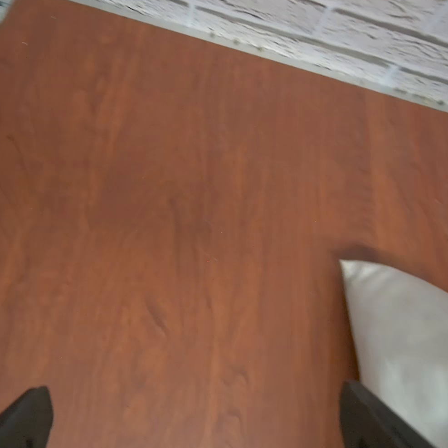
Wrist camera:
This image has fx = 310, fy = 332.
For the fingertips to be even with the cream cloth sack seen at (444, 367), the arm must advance 10.9 cm.
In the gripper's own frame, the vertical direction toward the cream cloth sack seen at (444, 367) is down.
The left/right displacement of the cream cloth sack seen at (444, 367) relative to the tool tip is 20.1 cm to the right.
